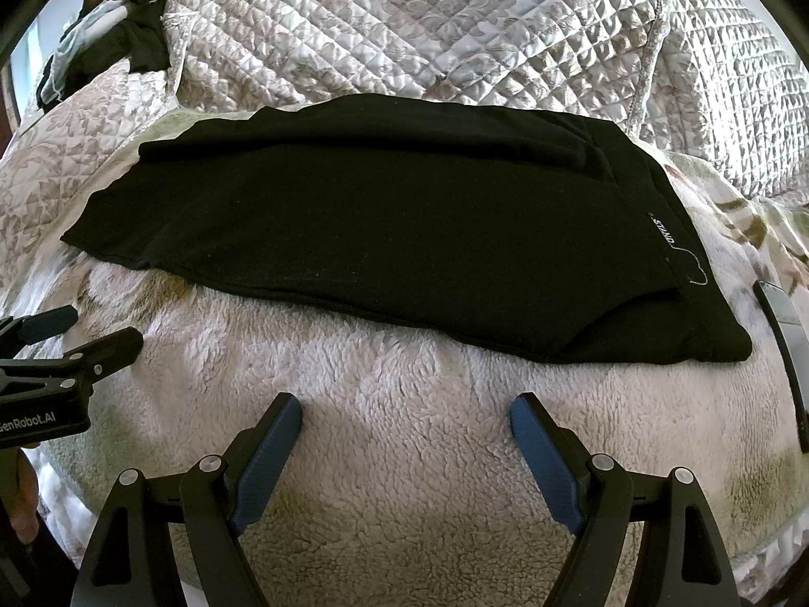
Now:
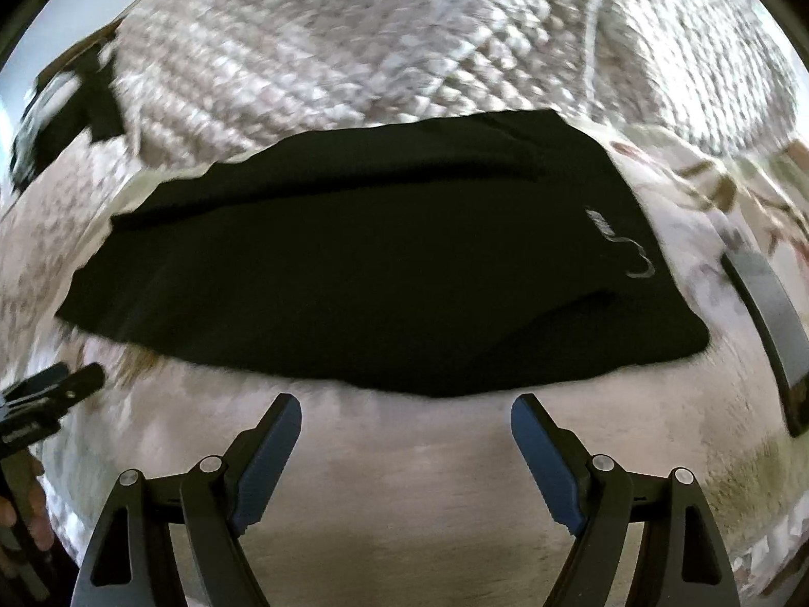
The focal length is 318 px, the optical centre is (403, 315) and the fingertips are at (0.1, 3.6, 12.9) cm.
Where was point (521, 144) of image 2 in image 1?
[587, 144]
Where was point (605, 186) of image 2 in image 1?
[663, 201]
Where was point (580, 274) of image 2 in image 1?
[652, 271]
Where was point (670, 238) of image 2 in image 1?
[716, 259]
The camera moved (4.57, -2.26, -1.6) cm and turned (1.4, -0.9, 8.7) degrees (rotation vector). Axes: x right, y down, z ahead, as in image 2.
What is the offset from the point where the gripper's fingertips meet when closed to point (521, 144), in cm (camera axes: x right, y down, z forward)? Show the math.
In image 1: (587, 144)
Lens distortion: too large to triangulate
Depth by eye ≈ 25.5 cm
Right of the camera ≈ 11.2 cm
Down from the camera ≈ -16.2 cm
Offset = (right, down, depth) - fingertips = (11.2, -16.2, 25.5) - (0.1, 3.6, 12.9) = (11.1, -19.8, 12.6) cm
Between the fingers? no
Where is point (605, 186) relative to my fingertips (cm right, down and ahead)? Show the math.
In image 1: (663, 201)
Lens distortion: too large to triangulate
Depth by eye ≈ 21.2 cm
Right of the camera ≈ 17.1 cm
Down from the camera ≈ -10.8 cm
Offset = (right, down, depth) - fingertips = (17.1, -10.8, 21.2) - (0.1, 3.6, 12.9) = (17.0, -14.4, 8.3) cm
Between the fingers? no
